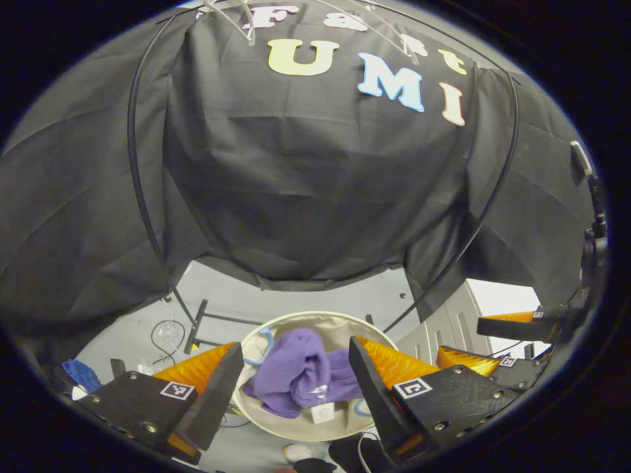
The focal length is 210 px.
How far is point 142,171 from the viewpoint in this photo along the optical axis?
25.12 inches

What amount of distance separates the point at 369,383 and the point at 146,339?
128.5 centimetres

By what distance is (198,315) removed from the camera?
938 millimetres

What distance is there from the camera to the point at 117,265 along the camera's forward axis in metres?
0.639

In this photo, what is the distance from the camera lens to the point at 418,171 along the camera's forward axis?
775mm

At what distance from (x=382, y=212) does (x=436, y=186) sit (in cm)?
31.3

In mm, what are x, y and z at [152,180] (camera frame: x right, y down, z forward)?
(-727, -293, 708)

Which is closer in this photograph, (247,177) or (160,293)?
(247,177)

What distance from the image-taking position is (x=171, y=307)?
3.048ft

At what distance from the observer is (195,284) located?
106.5cm

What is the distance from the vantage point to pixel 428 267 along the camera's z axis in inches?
45.41

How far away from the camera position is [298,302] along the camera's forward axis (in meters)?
1.151

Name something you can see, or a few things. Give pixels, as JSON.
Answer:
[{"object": "purple clothes", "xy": [299, 374]}, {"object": "hamper", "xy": [289, 318]}]

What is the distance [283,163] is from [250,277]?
0.747 metres

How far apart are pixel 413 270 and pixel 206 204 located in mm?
1250

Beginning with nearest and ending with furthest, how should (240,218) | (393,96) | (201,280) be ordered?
(393,96)
(240,218)
(201,280)

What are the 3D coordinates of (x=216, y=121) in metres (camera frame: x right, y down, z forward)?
(-0.368, -0.514, 0.639)

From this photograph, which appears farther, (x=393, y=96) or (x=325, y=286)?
(x=325, y=286)
